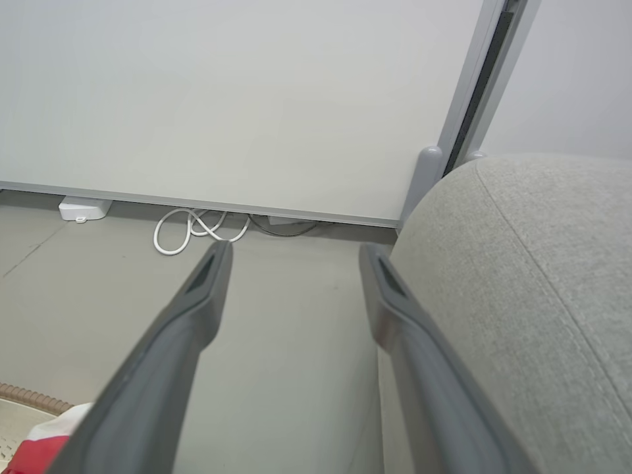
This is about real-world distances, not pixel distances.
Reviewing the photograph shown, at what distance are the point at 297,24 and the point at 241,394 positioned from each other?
0.534 m

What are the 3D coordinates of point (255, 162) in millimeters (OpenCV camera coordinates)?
(-115, -139, 602)

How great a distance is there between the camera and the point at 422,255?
0.942 ft

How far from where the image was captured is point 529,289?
0.591 feet

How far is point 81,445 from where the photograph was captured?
0.159ft

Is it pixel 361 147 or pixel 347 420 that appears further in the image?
pixel 361 147

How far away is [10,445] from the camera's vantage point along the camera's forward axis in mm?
305

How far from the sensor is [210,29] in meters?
0.470

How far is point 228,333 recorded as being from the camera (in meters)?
0.510

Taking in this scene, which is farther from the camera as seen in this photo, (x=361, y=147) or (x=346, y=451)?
(x=361, y=147)

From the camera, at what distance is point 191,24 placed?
1.527 ft

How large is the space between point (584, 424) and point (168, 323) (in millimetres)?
158

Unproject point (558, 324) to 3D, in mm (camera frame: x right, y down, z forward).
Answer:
(116, 42, 158)

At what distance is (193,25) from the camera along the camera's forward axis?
1.531 ft

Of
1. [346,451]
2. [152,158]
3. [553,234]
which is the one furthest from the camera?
[152,158]

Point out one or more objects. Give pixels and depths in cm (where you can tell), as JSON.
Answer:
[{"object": "coiled white cable", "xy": [196, 228]}, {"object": "white partition panel", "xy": [196, 99], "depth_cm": 53.3}]

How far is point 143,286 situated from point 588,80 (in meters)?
0.802

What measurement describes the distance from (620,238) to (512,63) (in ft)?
1.379
